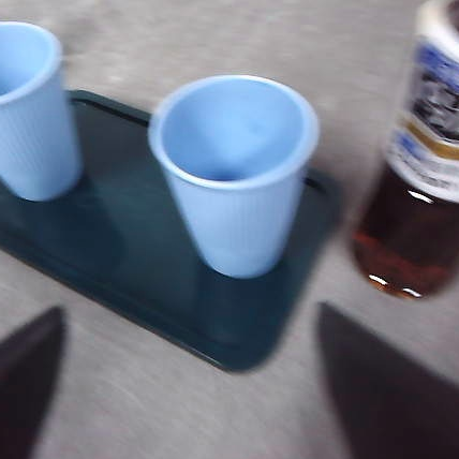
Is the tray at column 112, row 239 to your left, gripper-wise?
yes
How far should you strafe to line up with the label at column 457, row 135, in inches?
right by 4.3 inches
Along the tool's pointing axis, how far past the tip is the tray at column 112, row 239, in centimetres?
20.0 centimetres
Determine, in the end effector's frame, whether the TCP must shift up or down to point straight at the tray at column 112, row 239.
down
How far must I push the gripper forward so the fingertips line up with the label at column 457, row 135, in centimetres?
8.9 centimetres
